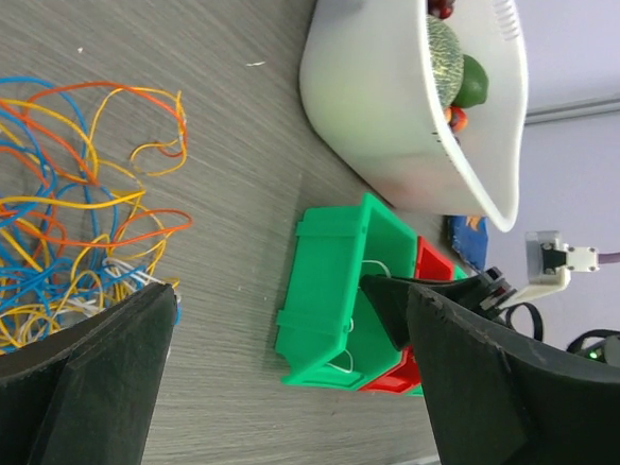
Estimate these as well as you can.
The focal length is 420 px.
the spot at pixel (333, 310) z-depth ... 36.0 cm
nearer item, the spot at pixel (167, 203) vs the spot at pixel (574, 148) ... the spot at pixel (167, 203)
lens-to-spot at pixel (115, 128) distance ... 27.3 cm
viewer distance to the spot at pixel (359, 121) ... 39.0 cm
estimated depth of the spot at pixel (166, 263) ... 30.3 cm
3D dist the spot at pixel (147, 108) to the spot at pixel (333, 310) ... 21.7 cm
